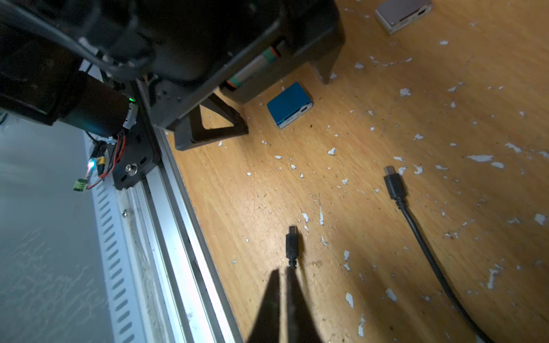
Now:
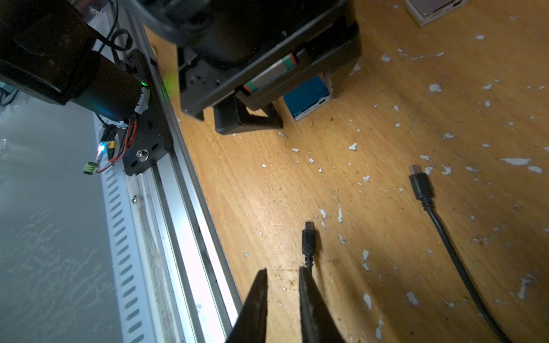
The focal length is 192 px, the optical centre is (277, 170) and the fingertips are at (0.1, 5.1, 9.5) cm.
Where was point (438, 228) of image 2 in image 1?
[411, 225]
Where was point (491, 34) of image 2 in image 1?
[454, 39]
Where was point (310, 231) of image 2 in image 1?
[294, 235]
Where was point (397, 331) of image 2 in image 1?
[379, 327]
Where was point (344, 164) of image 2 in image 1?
[324, 169]
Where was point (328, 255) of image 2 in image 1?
[311, 257]
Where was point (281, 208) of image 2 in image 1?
[266, 214]
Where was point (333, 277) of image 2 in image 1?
[317, 279]
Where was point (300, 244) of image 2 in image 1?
[284, 248]
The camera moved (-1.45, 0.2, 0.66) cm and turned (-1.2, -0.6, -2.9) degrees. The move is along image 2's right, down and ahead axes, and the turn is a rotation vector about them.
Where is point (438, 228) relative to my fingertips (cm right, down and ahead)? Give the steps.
Match in image 1: (411, 225)
Lens distortion: small
With the camera's turn undone = (411, 225) rotated by (1.2, 0.6, 2.9) degrees = (410, 228)
Disparity in x = 410 - 438 = -28 px
Pixels from centre = 410 - 277 = 133 px
Depth = (focal length * move right - pixels from centre * move ahead) / disparity = (192 * (-1.45) - 133 * 0.66) / (-28) = (-278.4 - 87.78) / (-28) = -366.18 / (-28) = 13.1 cm
Right of the camera: about 11.0 cm
Down from the camera: about 3.7 cm
From the fingertips = (right, down, depth) - fingertips = (11.0, 3.7, 13.1) - (0.1, 5.1, 9.5) = (10.9, -1.4, 3.6) cm
Between the fingers? no
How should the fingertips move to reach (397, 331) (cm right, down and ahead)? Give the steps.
Match in image 1: (379, 327)
Lens distortion: small
With the camera's turn undone = (379, 327) rotated by (1.2, 0.6, 2.9) degrees = (372, 326)
Disparity in x = 372 - 397 = -25 px
Pixels from centre = 372 - 277 = 95 px
Depth = (focal length * move right - pixels from centre * move ahead) / disparity = (192 * (-1.45) - 95 * 0.66) / (-25) = (-278.4 - 62.7) / (-25) = -341.1 / (-25) = 13.6 cm
Right of the camera: about 8.5 cm
Down from the camera: about 10.7 cm
From the fingertips = (right, down, depth) - fingertips = (8.5, 10.7, 13.6) - (0.1, 5.1, 9.5) = (8.4, 5.6, 4.1) cm
Between the fingers? no
